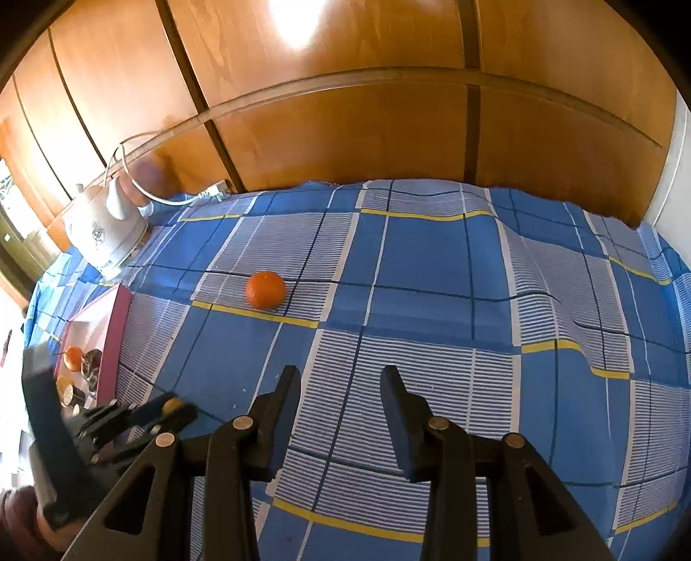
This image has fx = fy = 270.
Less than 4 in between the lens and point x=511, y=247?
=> no
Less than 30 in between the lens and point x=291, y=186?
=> yes
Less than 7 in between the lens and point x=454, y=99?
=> no
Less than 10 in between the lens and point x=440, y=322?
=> yes
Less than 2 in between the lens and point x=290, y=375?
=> no
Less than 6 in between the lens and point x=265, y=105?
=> no
